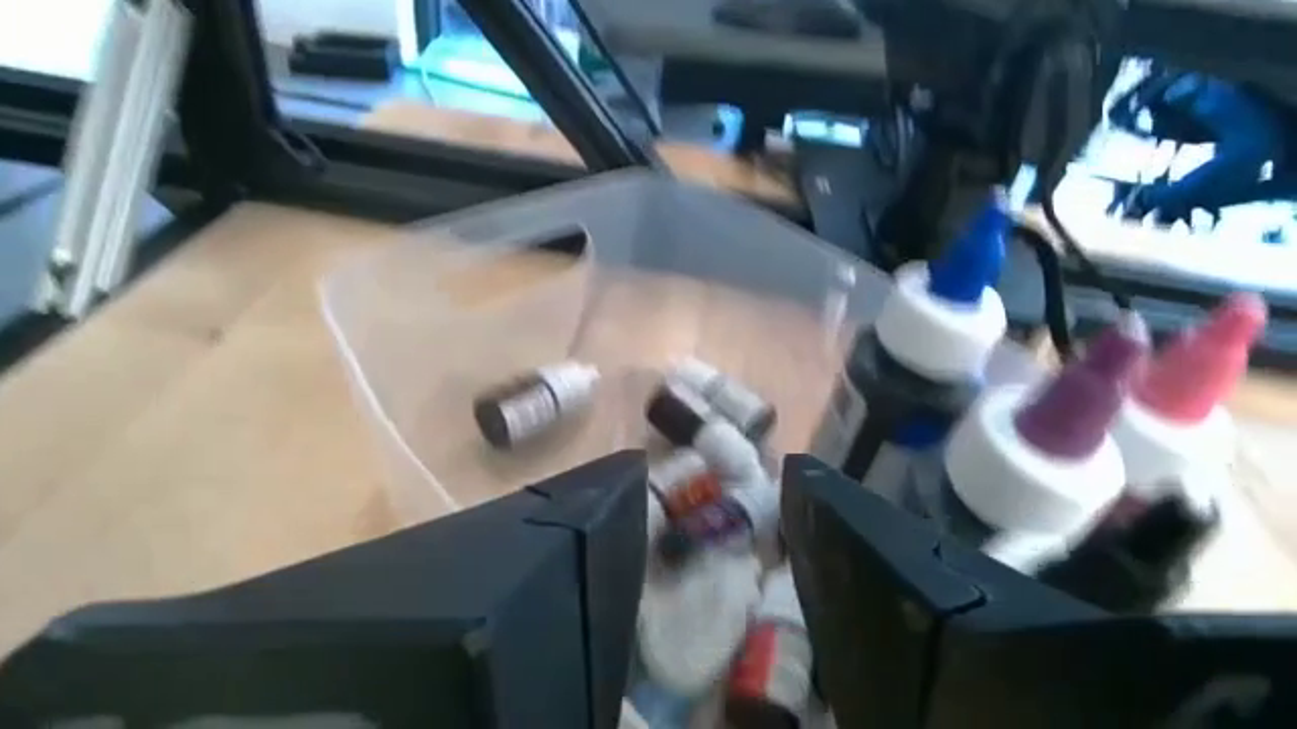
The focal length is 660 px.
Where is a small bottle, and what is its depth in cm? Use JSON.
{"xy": [523, 406], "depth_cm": 22.6}
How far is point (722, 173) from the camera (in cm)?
45.0
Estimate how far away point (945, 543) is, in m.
0.072
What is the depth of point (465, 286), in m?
0.307
